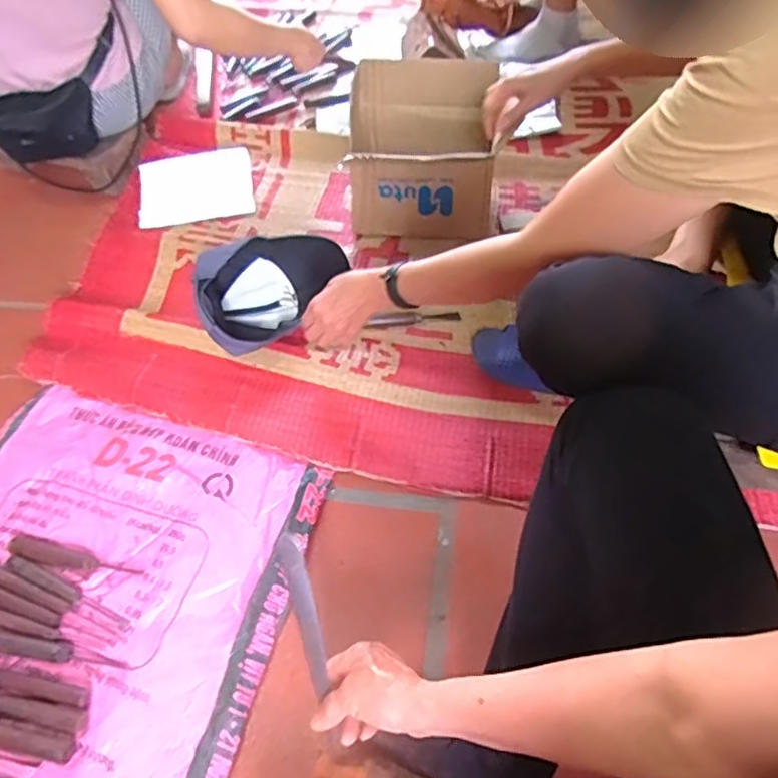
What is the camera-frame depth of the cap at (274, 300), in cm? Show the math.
Edge pixels: (195, 269), (349, 269)
Physical size across the view ≈ 23.2 cm
Size in pixels = 349 − 195 = 154 px
Focal length ≈ 640 px
Distance from the camera = focal length × physical size / size in pixels = 640 × 23.2 / 154 = 96.4 cm
